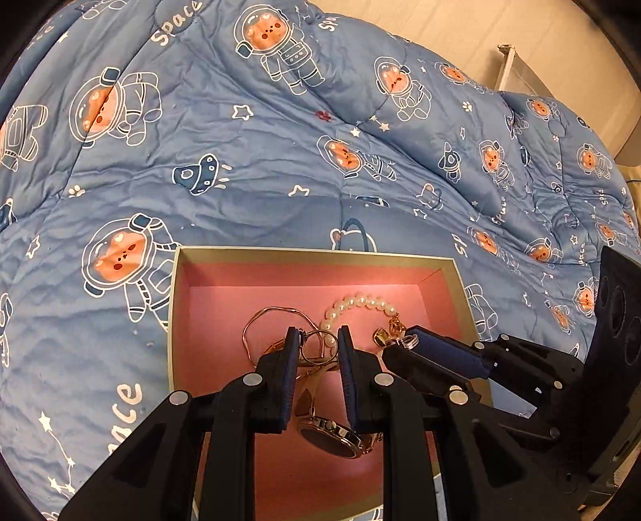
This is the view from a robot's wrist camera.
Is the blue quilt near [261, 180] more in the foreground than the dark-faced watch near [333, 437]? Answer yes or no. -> no
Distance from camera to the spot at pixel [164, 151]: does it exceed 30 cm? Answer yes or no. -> no
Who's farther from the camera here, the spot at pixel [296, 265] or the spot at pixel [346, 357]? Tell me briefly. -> The farther one is the spot at pixel [296, 265].
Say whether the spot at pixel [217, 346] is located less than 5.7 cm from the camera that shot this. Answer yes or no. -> no
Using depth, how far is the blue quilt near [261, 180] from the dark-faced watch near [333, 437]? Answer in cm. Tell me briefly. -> Estimated: 22.1 cm.
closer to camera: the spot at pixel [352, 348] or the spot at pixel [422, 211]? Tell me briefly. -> The spot at pixel [352, 348].
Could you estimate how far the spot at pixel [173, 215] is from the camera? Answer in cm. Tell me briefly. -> Roughly 17.1 cm.
